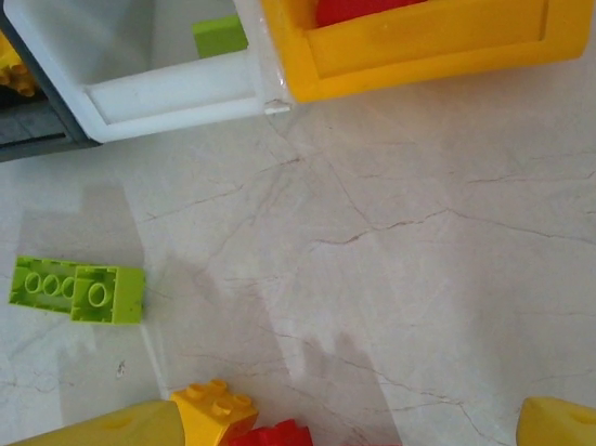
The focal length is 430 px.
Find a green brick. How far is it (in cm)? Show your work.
Pixel: (109, 292)
Edges: (75, 291), (142, 297)
Size in the image = √((142 - 75)² + (297 - 291)²) = 67 px
Physical size ≈ 3.7 cm
Distance = focal length · physical size / size in the image = 430 · 3.7 / 67 = 23.7 cm
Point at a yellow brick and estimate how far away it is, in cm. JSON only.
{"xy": [215, 416], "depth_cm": 19.2}
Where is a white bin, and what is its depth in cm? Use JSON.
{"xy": [119, 58], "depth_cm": 24.0}
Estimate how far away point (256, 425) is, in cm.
21.5
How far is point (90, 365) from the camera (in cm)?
25.5
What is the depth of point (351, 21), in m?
0.169
